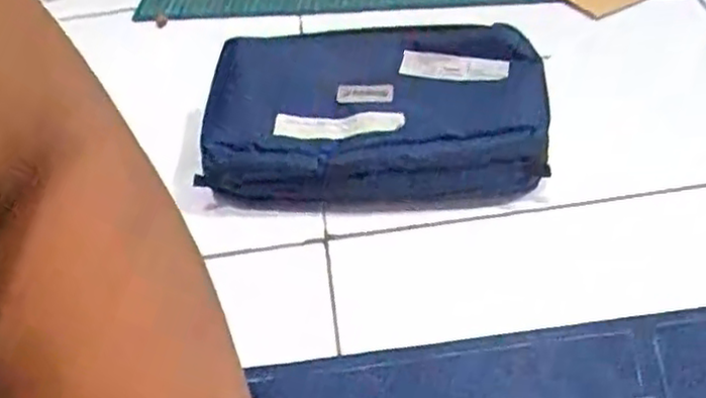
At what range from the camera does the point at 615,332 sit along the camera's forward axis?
1.478ft

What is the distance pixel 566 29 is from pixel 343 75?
0.317 m

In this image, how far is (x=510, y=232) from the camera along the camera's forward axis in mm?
556

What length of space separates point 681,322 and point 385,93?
269mm

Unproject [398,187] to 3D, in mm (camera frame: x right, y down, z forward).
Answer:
(35, -9, 547)

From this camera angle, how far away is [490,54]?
0.579 metres

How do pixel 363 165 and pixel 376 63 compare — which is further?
pixel 376 63

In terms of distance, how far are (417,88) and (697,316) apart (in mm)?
261

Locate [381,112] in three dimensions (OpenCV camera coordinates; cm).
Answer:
(2.2, -6.6, 55.2)

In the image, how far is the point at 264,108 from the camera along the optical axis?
57.0 cm

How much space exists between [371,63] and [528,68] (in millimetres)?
127

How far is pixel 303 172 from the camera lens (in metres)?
0.547

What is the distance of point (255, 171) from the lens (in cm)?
54.8

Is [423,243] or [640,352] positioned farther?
[423,243]

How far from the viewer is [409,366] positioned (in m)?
0.454

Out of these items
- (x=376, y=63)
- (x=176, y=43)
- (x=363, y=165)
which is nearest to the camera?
(x=363, y=165)

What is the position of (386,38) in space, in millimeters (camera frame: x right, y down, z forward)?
(28, -136, 611)

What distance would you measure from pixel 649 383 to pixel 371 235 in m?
0.216

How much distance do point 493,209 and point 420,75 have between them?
0.425 feet

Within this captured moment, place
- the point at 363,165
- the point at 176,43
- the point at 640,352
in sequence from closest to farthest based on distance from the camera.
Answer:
the point at 640,352 < the point at 363,165 < the point at 176,43

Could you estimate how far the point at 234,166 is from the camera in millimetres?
550

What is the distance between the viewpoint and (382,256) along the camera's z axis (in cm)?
55.8

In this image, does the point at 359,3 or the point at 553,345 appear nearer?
the point at 553,345
